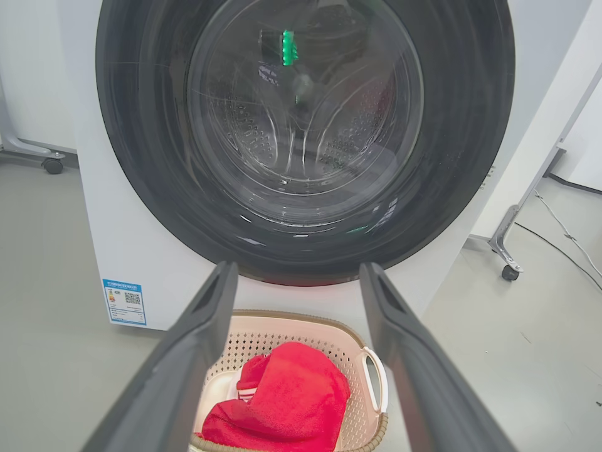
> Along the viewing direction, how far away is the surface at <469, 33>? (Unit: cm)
31.5
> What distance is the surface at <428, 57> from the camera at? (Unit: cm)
33.9
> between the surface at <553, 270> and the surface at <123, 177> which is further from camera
surface at <553, 270>
